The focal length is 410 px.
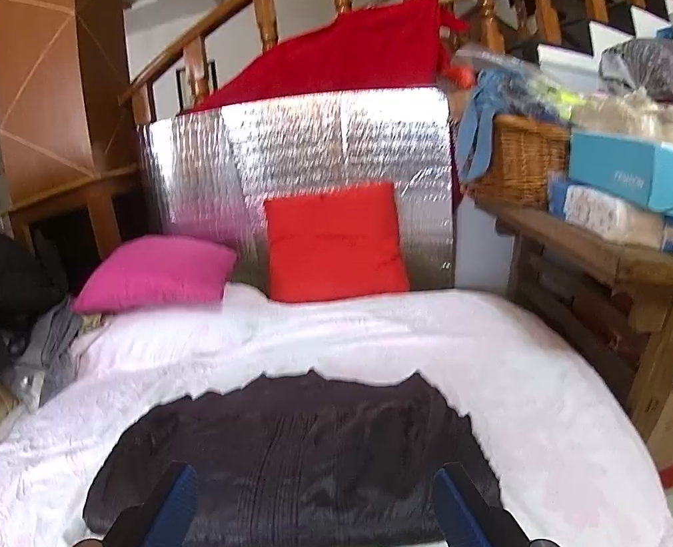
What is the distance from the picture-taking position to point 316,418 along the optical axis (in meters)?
0.55

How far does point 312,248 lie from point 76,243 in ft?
2.44

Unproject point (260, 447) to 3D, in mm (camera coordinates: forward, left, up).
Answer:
(496, 101, -227)

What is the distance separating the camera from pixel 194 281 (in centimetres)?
90.7

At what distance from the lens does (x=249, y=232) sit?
4.356ft

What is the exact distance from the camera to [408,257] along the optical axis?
1.35 metres

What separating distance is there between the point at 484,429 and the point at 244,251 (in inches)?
39.23

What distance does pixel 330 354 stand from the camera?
2.700ft

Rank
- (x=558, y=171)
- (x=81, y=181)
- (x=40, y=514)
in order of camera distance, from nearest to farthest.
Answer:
1. (x=40, y=514)
2. (x=558, y=171)
3. (x=81, y=181)

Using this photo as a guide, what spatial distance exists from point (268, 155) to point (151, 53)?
3717 millimetres

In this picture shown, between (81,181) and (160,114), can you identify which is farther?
(160,114)

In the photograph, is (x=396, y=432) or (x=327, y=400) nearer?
(x=396, y=432)

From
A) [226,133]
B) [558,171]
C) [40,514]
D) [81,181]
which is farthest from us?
[226,133]

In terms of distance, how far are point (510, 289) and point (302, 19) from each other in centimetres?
355.3

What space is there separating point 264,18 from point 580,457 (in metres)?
1.42

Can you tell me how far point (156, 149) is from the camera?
121.7cm

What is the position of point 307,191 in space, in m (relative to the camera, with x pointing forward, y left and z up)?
(1.279, 0.089, 0.264)

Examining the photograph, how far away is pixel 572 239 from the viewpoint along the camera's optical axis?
67.1 cm

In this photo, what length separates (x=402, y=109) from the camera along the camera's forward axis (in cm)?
117.5

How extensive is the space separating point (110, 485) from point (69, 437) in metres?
0.27

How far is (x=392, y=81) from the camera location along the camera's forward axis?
3.767 ft

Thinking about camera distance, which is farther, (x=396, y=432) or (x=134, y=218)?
(x=134, y=218)

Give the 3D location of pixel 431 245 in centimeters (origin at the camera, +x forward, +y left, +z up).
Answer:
(133.4, -31.5, 10.0)
